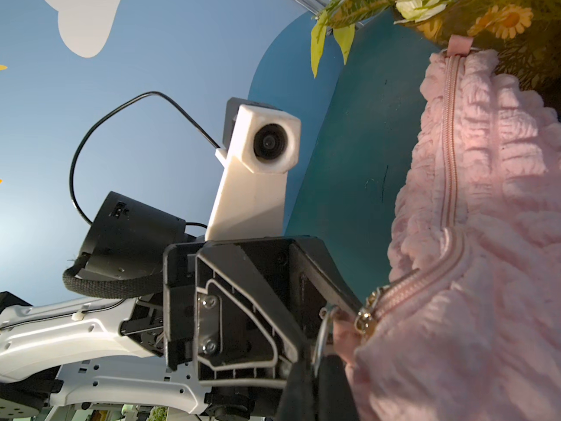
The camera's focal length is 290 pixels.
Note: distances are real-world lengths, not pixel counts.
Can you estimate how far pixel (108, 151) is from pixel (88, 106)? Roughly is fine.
0.09 meters.
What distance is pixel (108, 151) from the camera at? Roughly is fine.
0.68 meters.
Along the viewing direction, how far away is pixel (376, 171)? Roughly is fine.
0.49 meters.
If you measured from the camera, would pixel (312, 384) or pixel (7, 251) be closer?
Pixel (312, 384).
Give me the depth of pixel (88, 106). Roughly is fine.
0.66 meters.
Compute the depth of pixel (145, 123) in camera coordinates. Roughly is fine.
0.69 meters.
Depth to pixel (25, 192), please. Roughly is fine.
0.65 meters.
